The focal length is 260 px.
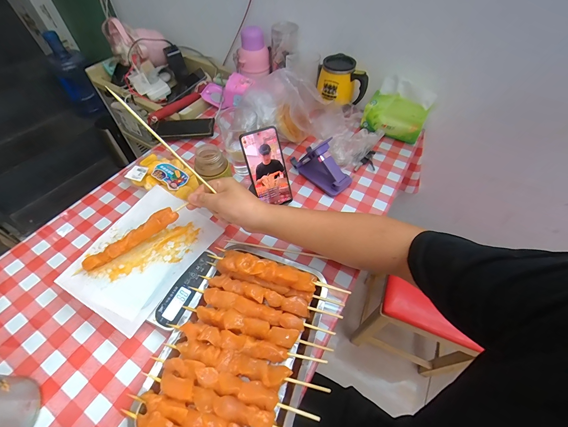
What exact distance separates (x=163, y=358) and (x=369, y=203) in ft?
1.540

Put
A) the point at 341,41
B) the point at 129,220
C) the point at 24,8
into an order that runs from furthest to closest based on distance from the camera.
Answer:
the point at 24,8 > the point at 341,41 > the point at 129,220

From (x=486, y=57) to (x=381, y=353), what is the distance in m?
1.002

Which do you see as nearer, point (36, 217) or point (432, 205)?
point (432, 205)

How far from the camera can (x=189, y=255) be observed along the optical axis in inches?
17.73

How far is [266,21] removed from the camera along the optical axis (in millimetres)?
812

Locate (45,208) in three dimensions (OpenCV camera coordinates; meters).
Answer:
(-1.081, -0.021, 1.172)

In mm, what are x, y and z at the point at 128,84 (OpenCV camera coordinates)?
(-484, -401, 805)

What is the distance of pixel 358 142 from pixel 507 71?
25.8 cm

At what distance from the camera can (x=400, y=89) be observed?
2.048 ft

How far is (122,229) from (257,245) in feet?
0.805

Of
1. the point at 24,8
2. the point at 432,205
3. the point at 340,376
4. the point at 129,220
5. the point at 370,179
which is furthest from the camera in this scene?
the point at 24,8

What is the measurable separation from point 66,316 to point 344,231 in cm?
46.8

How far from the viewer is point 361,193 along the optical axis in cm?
58.2

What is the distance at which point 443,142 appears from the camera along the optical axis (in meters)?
0.670

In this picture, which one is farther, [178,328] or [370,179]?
[370,179]

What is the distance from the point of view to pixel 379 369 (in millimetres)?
1004

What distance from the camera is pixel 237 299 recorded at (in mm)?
412

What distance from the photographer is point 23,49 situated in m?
1.344

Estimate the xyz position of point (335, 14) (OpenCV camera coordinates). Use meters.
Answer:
(0.125, -0.479, 0.622)

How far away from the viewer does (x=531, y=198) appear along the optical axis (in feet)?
2.049

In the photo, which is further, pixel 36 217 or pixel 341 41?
pixel 36 217

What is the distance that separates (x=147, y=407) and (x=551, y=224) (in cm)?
92.3
